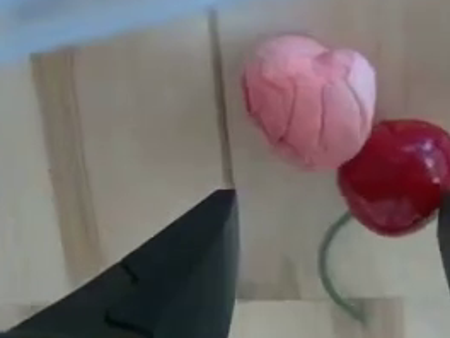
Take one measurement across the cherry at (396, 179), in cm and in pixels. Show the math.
Real span ≈ 2.7 cm
Edge pixels: (360, 223), (440, 127)
Apparent span = √((440 - 360)² + (223 - 127)²) = 125 px
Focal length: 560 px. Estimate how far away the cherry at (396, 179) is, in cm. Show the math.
Depth = focal length × real span / apparent span = 560 × 2.7 / 125 = 12.1 cm
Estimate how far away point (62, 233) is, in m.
0.140
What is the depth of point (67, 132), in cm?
13.4
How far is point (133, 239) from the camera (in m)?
0.140
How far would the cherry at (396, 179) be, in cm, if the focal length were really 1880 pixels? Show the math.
Depth = focal length × real span / apparent span = 1880 × 2.7 / 125 = 40.6 cm
